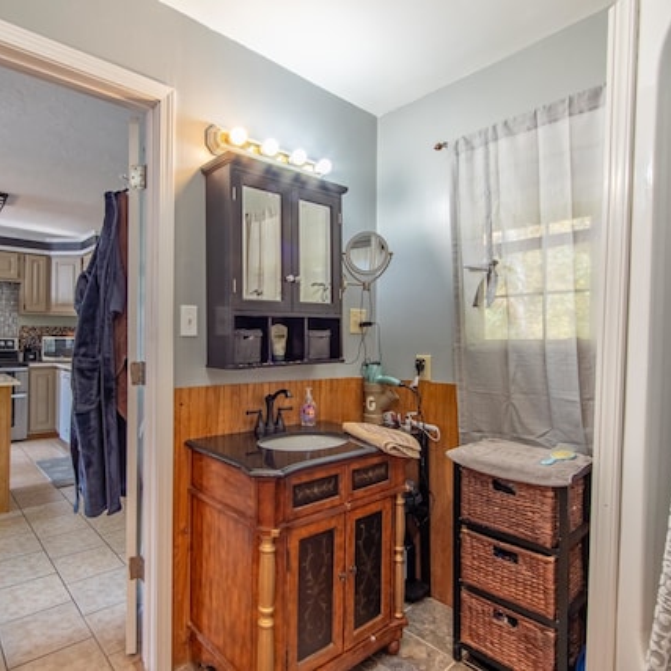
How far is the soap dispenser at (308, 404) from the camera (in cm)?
202.7
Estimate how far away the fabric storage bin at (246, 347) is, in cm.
175.9
